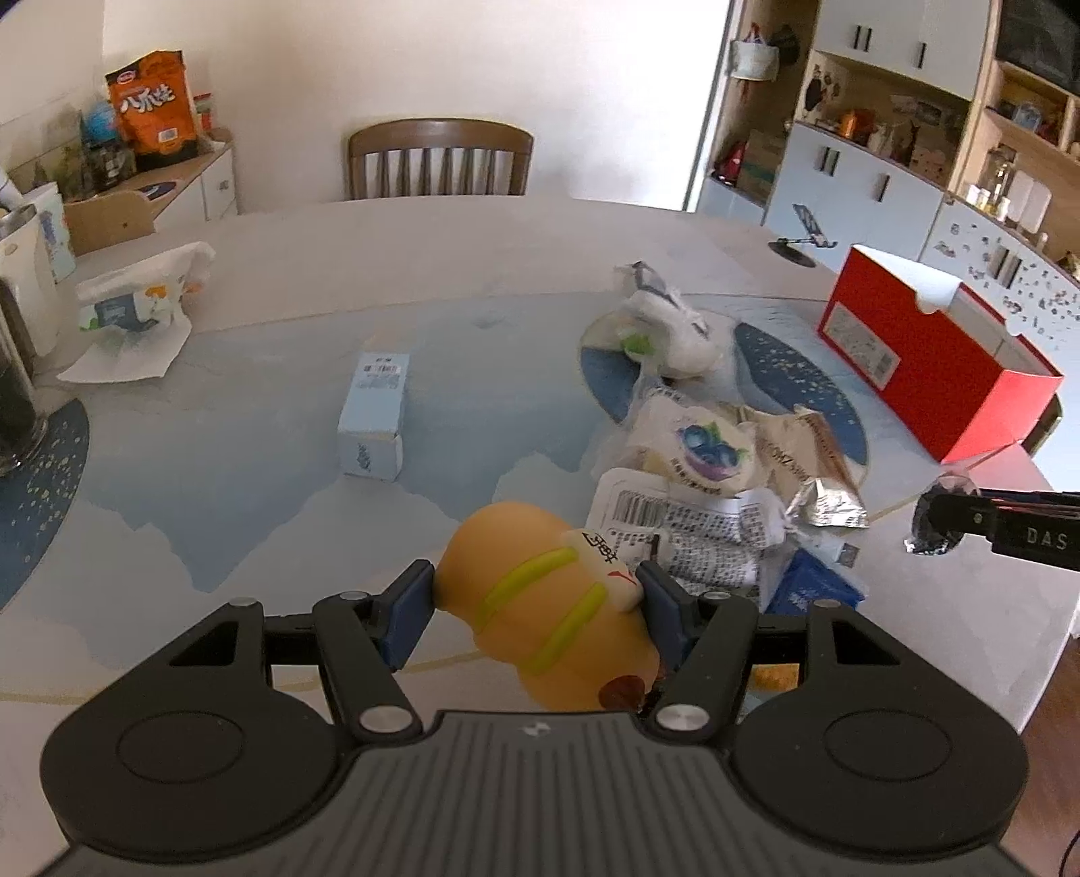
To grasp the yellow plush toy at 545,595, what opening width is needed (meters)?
0.041 m.

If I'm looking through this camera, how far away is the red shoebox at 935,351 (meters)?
0.333 m.

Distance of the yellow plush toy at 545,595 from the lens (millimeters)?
121 mm.

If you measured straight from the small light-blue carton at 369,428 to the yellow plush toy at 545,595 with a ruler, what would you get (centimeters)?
15.3 cm.

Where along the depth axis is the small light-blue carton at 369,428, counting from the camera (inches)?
9.4 in.

